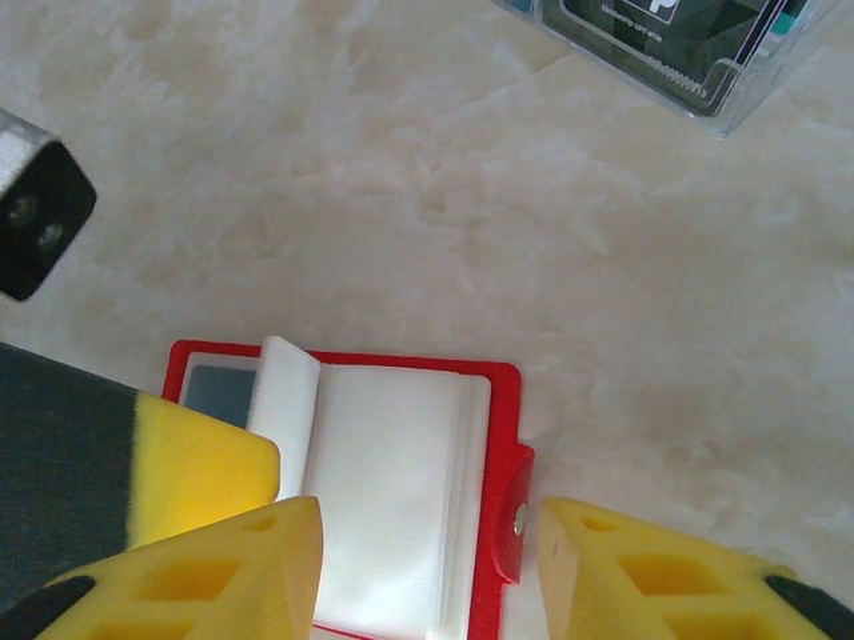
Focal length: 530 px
Question: gripper has to go left to reach the red cover at (509, 467)? (yes/no)
Answer: no

Question: How far off is the red cover at (509, 467) from whoever took this picture?
Answer: 19.1 cm

